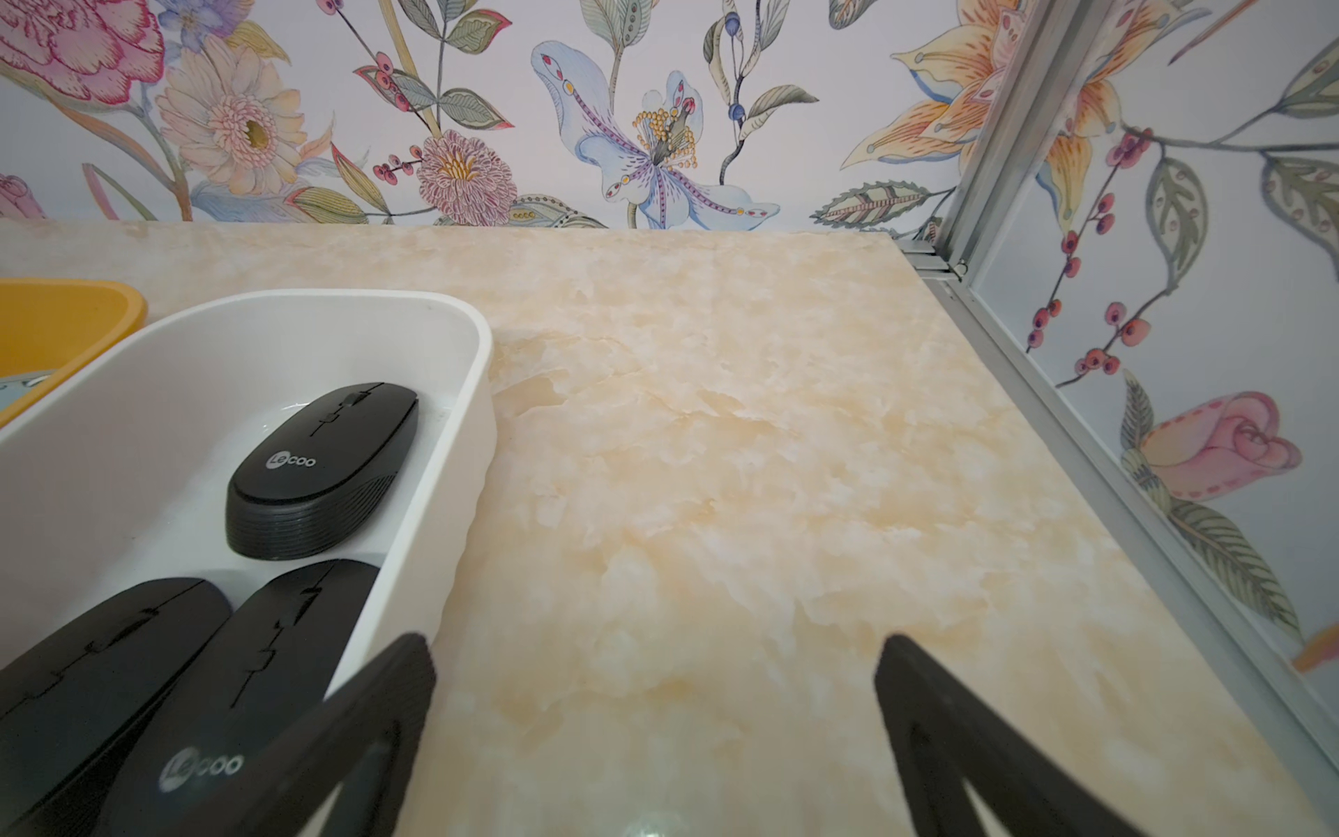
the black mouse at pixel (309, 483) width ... 58 mm
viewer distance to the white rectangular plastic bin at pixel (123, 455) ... 206 mm
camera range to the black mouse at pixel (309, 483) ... 196 mm
